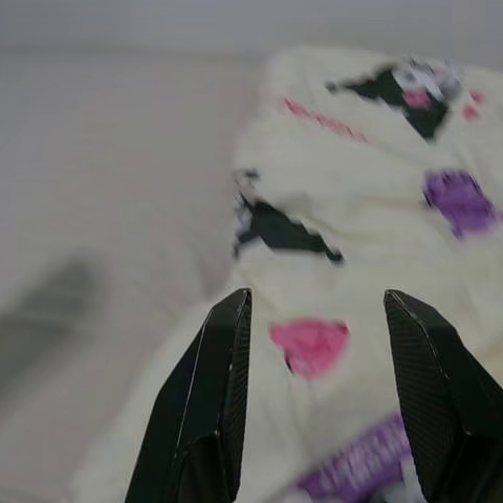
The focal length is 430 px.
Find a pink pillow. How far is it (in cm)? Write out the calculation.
Location: (312, 345)
Opposite edges: (281, 348), (344, 348)
Size in pixels = 344 − 281 = 63 px
True size ≈ 5.4 cm
Depth = focal length × true size ÷ size in pixels = 430 × 5.4 ÷ 63 = 36.9 cm
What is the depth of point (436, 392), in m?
0.078
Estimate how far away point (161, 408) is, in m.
0.071
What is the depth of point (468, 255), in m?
0.459
